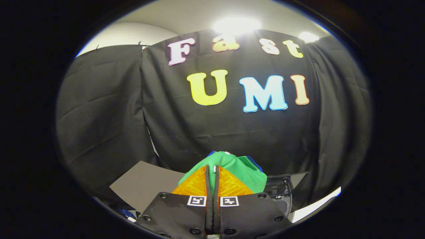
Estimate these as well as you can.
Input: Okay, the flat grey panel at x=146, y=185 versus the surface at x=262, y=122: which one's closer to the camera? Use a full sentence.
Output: Looking at the flat grey panel at x=146, y=185 and the surface at x=262, y=122, the camera sits closer to the flat grey panel at x=146, y=185.
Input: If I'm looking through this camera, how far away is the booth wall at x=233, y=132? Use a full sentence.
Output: The distance from the camera to the booth wall at x=233, y=132 is 84.5 cm.
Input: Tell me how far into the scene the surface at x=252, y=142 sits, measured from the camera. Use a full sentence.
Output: Looking through the camera, the surface at x=252, y=142 is about 83.8 cm away.
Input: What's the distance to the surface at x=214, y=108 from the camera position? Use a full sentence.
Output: The z-distance from the camera to the surface at x=214, y=108 is 82.8 cm.
